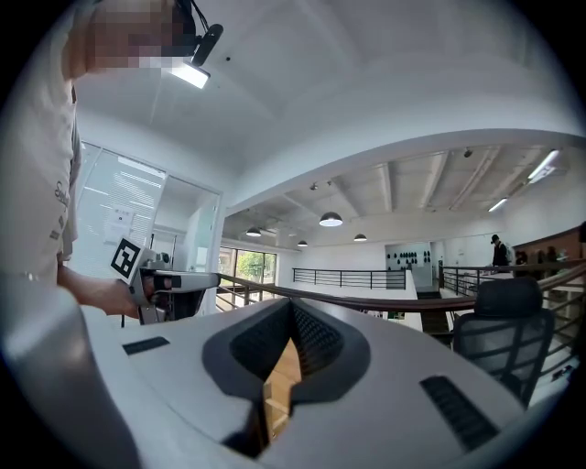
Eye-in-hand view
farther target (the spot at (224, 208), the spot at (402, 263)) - the spot at (402, 263)
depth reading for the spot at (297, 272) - 8.05 m
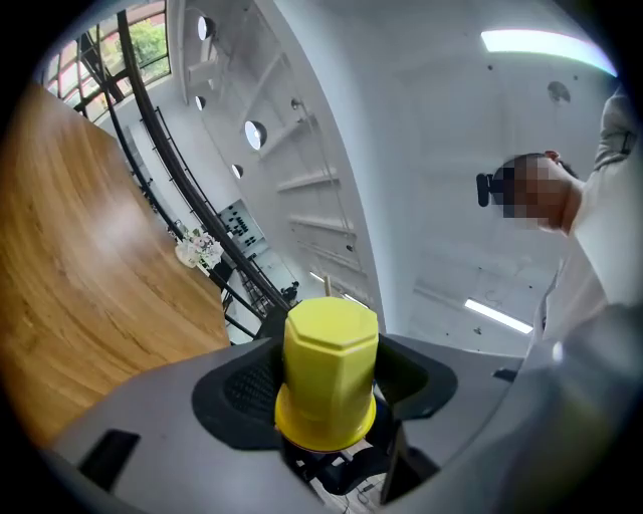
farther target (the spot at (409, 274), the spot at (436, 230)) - the spot at (409, 274)
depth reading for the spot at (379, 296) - 2.50 m
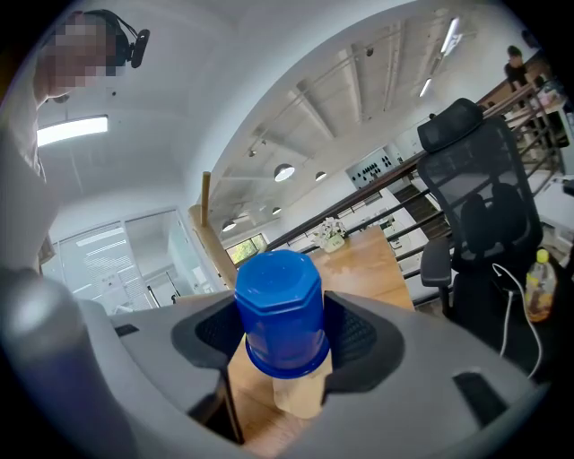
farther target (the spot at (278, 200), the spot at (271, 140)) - the spot at (278, 200)
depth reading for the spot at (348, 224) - 6.45 m
